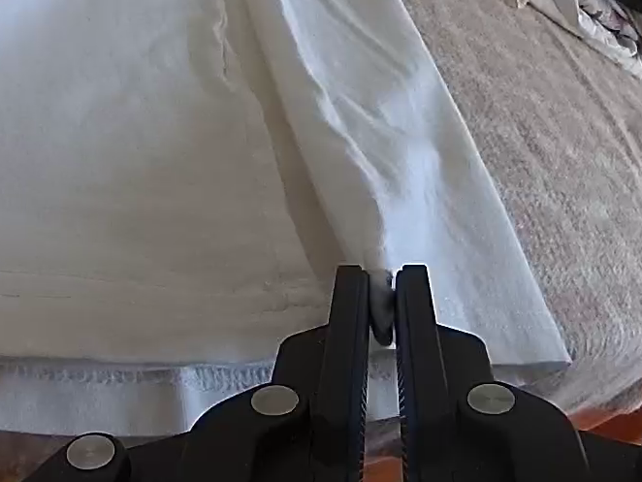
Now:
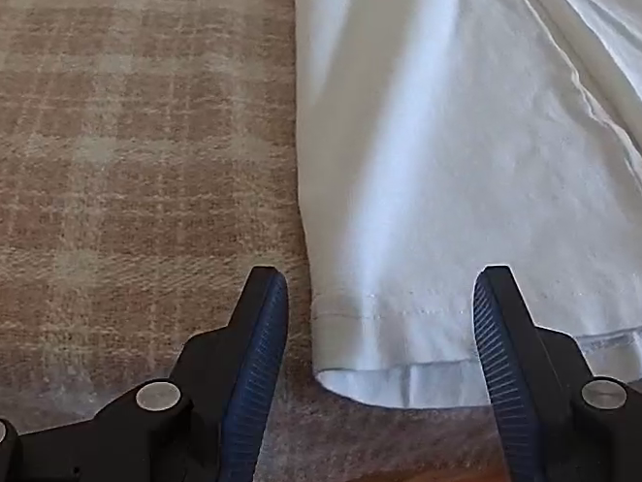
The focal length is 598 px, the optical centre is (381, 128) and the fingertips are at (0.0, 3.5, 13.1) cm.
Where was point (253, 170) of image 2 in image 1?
out of view
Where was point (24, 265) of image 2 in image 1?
out of view
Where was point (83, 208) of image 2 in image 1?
out of view
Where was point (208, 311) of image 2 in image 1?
out of view
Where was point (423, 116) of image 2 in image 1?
out of view
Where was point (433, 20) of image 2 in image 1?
out of view
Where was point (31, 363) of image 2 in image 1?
out of view
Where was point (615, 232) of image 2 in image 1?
[191, 224]
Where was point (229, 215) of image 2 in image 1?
out of view
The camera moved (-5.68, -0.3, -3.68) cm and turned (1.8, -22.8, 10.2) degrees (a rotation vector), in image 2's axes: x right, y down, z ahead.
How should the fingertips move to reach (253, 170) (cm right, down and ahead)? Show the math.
Same point in image 1: out of view, so can't triangulate
Estimated depth ≈ 16.5 cm
Right of the camera = (x - centre x) · depth / focal length = (253 - 381) · 16.5 / 598 = -3.5 cm
Down from the camera = (y - centre y) · depth / focal length = (170 - 128) · 16.5 / 598 = 1.2 cm
From the fingertips = (right, down, depth) - fingertips = (-3.5, 1.2, 16.5) - (0.0, 3.5, 13.1) = (-3.5, -2.3, 3.4) cm
Between the fingers? no
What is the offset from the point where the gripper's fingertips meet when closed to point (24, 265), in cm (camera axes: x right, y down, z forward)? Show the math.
Same point in image 1: out of view, so can't triangulate
Estimated depth ≈ 12.7 cm
Right of the camera ≈ -8.9 cm
Down from the camera ≈ 3.4 cm
From the fingertips = (right, down, depth) - fingertips = (-8.9, 3.4, 12.7) - (0.0, 3.5, 13.1) = (-8.9, -0.1, -0.4) cm
Between the fingers? no
